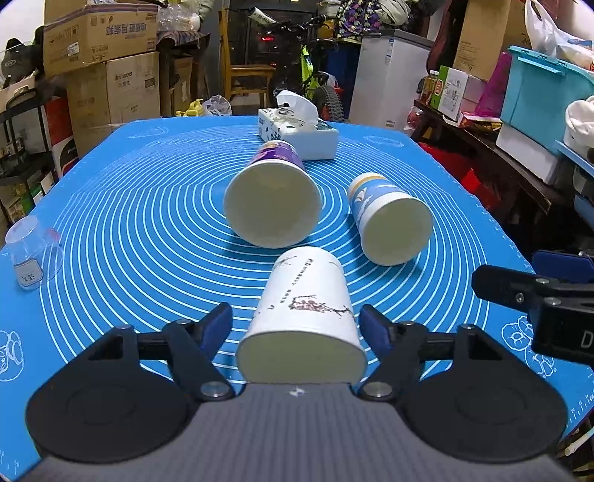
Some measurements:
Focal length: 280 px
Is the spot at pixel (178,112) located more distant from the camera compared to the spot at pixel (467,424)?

yep

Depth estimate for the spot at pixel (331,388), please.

2.4 inches

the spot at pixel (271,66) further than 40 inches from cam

yep

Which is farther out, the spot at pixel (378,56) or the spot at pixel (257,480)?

the spot at pixel (378,56)

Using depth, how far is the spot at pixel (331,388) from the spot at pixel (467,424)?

1.3 inches

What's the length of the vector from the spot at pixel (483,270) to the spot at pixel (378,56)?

65.7 inches

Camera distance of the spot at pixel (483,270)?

4.7 inches

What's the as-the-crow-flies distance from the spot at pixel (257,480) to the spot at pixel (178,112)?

65.2 inches

